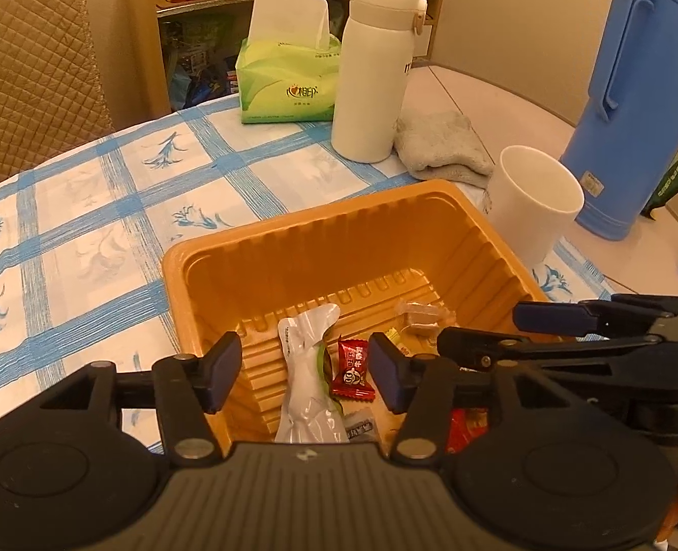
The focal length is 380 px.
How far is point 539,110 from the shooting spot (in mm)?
548

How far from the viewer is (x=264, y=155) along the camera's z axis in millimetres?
375

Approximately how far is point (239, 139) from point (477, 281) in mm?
289

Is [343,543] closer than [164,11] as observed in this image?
Yes

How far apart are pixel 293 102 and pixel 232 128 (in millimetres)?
76

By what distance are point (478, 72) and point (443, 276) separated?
1032 mm

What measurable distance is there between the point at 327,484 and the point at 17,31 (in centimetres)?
106.0

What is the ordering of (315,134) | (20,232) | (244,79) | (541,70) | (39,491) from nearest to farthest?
1. (39,491)
2. (20,232)
3. (244,79)
4. (315,134)
5. (541,70)

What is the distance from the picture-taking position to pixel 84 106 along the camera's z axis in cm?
75.3

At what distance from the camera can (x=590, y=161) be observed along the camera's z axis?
337 millimetres

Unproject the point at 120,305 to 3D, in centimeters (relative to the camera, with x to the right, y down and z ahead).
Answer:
(-16.4, 2.5, 25.3)

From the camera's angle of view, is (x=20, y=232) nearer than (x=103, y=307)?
No

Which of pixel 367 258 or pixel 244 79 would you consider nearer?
pixel 367 258

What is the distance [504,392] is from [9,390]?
309 mm

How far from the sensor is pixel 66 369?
21.4 centimetres

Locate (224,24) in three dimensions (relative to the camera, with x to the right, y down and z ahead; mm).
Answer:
(-358, -815, 994)

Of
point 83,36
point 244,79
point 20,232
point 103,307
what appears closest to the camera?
point 103,307

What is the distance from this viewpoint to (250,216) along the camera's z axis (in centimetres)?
32.1

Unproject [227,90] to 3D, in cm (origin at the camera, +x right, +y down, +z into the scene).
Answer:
(-30.4, -51.2, 93.0)

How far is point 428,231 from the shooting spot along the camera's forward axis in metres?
0.284

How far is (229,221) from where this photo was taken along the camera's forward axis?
0.315 m

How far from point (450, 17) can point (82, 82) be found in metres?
1.110

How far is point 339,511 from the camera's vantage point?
0.159 feet
